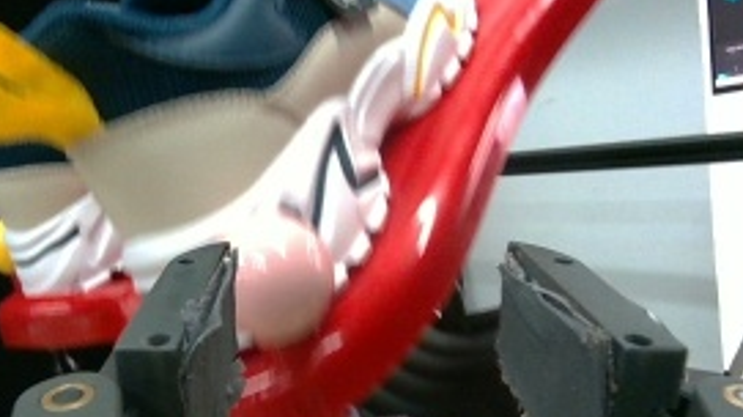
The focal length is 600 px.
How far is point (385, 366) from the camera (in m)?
0.15
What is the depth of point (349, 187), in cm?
16.7
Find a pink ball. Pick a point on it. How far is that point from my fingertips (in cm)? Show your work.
Where the fingertips would meet: pixel (363, 288), depth ≈ 11.2 cm
Pink ball: pixel (283, 286), depth ≈ 14.1 cm
Ahead = object depth - fingertip depth = 14.1 - 11.2 = 2.9 cm
Right of the fingertips ≈ -1.7 cm
Down from the fingertips ≈ 0.1 cm
Distance = √(ahead² + right² + down²) = √(2.9² + (-1.7)² + 0.1²) = 3.4 cm
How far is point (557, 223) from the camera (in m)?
1.68
